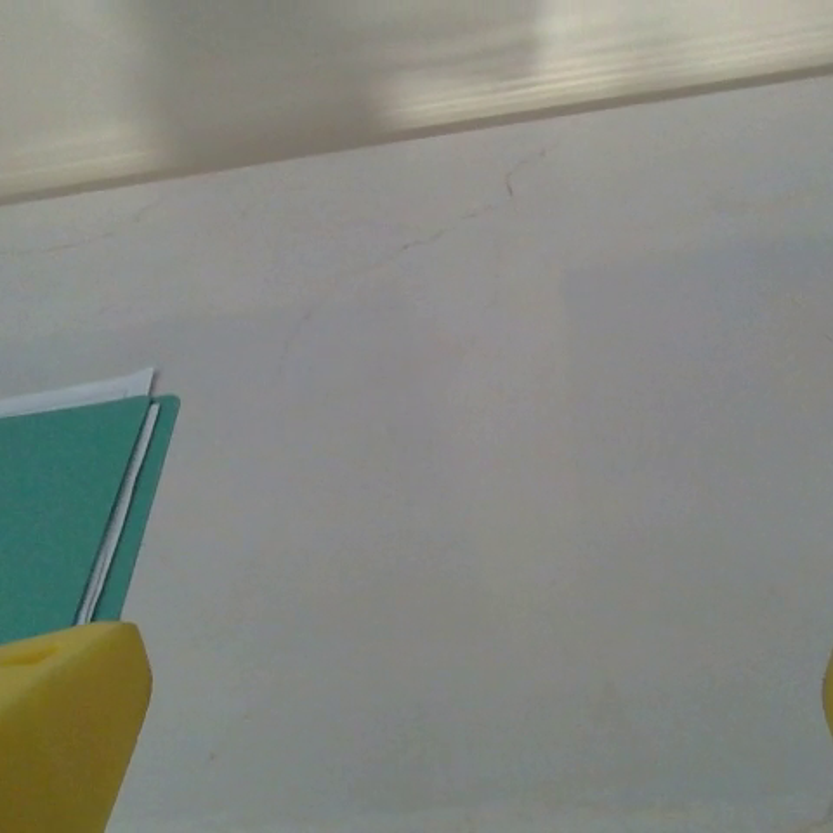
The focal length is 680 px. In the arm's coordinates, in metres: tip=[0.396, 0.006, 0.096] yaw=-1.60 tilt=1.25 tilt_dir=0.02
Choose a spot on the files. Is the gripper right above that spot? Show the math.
Files: pixel (59, 403)
Where the gripper would land: (536, 824)
Offset right in the picture ~ -0.197 m
Offset up in the picture ~ 0.165 m
Picture right, in the arm's axes = (cos(yaw), sin(yaw)) = (cos(-1.60), sin(-1.60)) = (-0.029, -1.000)
Picture up, in the arm's axes = (-sin(yaw), cos(yaw)) = (1.000, -0.029)
Move = offset right * picture right + offset up * picture up = -0.197 * (-0.029, -1.000) + 0.165 * (1.000, -0.029) = (0.171, 0.192) m
Target = tip + move = (0.396, 0.006) + (0.171, 0.192) = (0.567, 0.198) m
Length of the move = sqrt(0.171**2 + 0.192**2) = 0.257 m
Lined up (within 0.02 m)? 0.257 >= 0.02, so no
